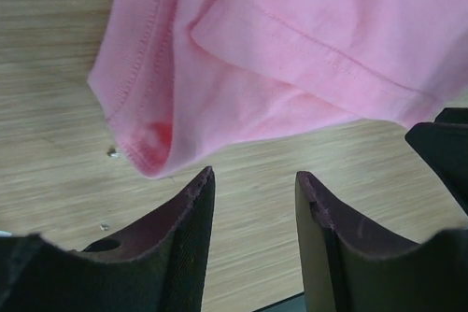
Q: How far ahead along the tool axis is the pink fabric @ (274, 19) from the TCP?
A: Still 36 mm.
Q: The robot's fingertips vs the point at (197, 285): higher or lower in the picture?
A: The robot's fingertips are higher in the picture.
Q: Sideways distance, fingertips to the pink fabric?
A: 7 mm right, approximately.
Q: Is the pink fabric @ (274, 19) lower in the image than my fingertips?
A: No.
